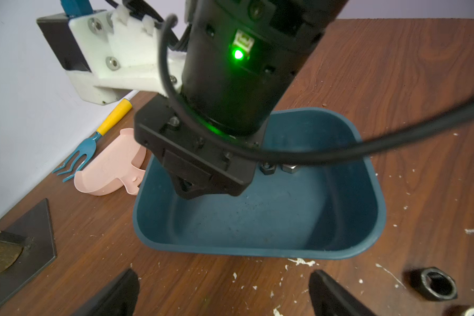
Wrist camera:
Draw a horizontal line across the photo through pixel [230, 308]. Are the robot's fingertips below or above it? above
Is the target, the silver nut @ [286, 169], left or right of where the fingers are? right
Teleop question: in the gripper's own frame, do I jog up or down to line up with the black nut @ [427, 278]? down
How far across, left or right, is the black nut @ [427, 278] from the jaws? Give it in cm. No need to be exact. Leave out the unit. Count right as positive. +19
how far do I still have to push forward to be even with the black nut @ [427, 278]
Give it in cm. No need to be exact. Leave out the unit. 4
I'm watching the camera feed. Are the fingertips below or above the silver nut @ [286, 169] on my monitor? below
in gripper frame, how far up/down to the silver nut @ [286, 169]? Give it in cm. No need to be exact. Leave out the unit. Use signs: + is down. +2
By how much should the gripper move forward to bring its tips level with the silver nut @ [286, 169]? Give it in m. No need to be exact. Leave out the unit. 0.16
